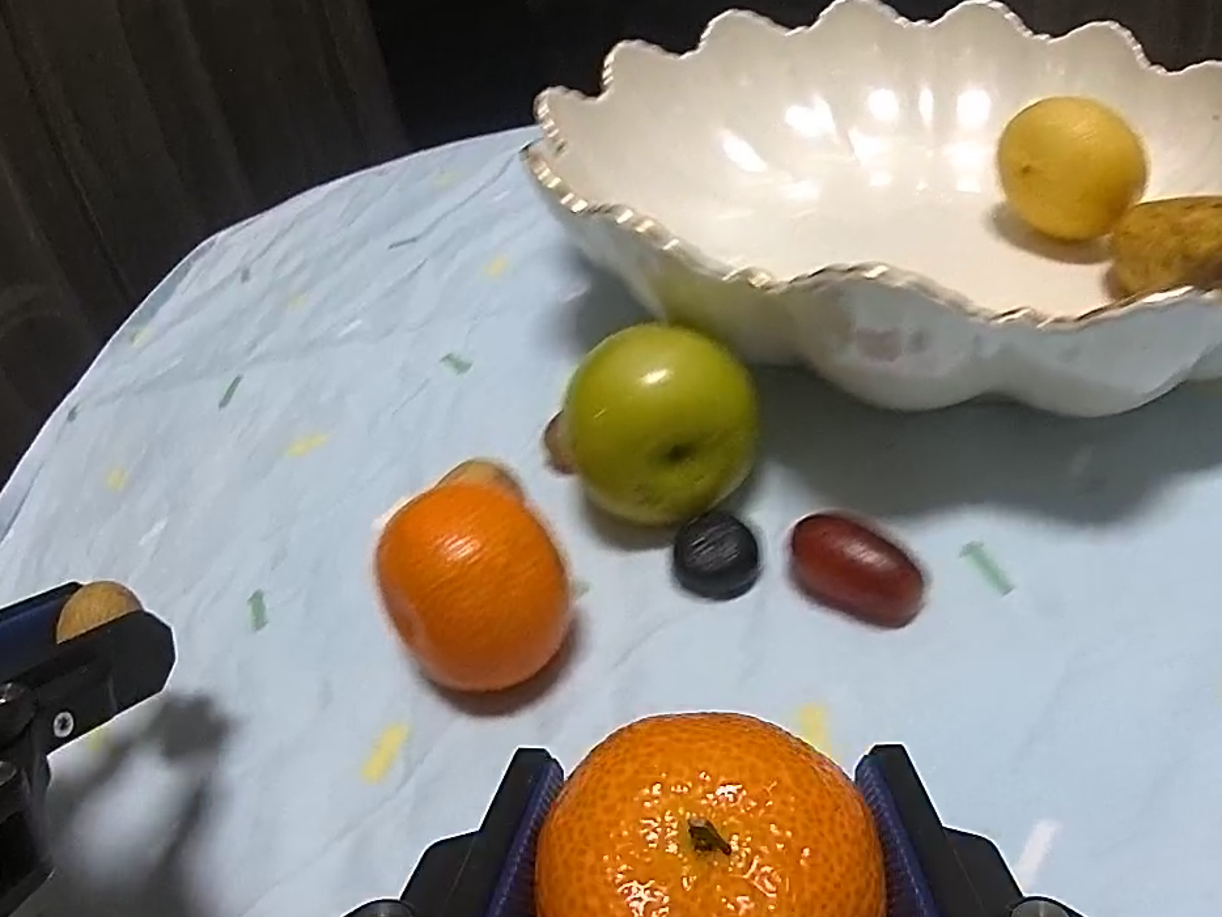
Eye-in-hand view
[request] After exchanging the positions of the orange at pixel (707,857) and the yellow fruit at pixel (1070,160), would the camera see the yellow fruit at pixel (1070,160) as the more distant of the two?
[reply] no
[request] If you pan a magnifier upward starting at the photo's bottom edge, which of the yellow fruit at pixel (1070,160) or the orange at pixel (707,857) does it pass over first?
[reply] the orange
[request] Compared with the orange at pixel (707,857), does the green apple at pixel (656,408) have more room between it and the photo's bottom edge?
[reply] yes
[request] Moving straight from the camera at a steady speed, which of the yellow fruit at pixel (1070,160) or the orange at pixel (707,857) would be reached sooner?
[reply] the orange
